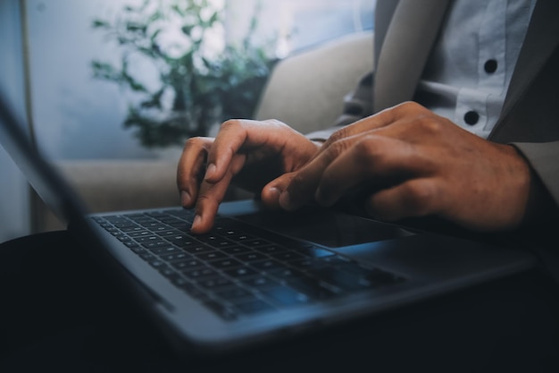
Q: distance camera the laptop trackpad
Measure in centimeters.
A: 43.5 centimeters
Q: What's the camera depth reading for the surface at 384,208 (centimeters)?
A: 34.1 centimeters
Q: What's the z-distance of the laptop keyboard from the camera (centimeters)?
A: 33.3 centimeters
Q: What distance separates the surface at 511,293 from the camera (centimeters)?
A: 31.4 centimeters
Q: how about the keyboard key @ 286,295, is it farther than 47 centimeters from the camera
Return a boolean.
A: False
